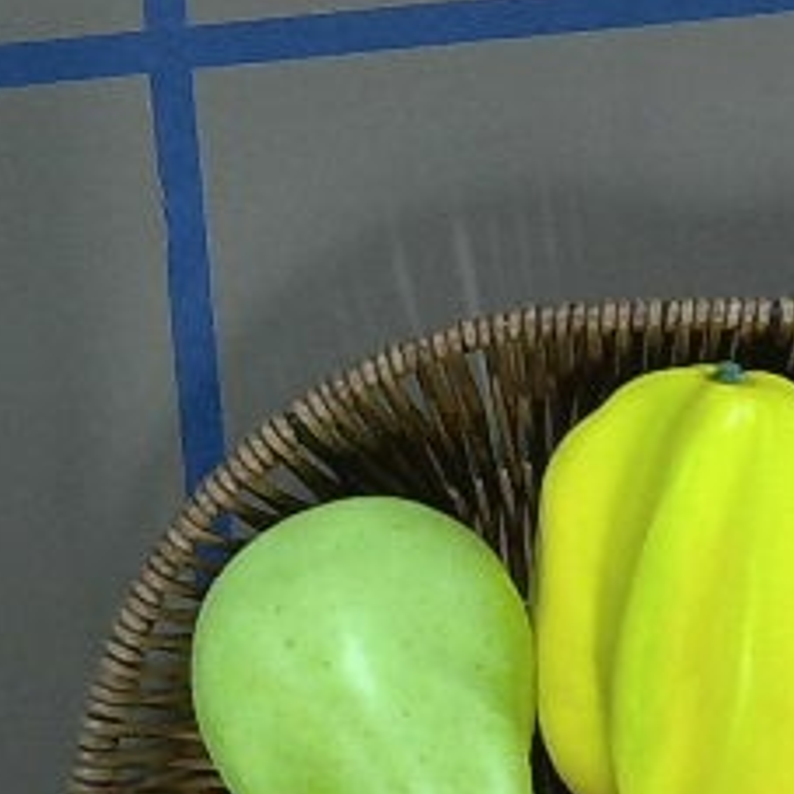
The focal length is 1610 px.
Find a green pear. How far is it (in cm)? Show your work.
Pixel: (365, 715)
Endpoints: (198, 722), (534, 716)
Size in the image = √((534 - 198)² + (722 - 716)²) = 336 px
Actual size ≈ 6.8 cm
Distance from the camera = focal length · actual size / size in the image = 1610 · 6.8 / 336 = 32.6 cm
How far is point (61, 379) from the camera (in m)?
0.382
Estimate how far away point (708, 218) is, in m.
0.381
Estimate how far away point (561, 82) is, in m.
0.382
